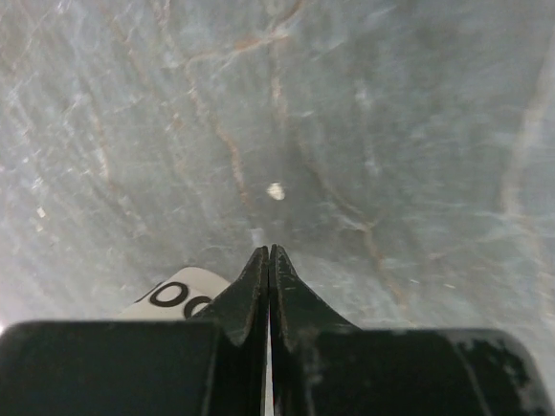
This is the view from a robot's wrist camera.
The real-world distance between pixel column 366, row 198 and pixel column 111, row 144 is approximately 12.5 centimeters.
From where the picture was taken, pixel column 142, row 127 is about 16.2 centimeters away.
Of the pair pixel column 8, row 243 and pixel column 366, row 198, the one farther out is pixel column 8, row 243.
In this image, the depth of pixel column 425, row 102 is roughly 10.1 centimeters.
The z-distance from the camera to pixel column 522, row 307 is 12.0 centimeters.
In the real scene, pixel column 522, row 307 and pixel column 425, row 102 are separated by 7.4 centimeters, point to point.
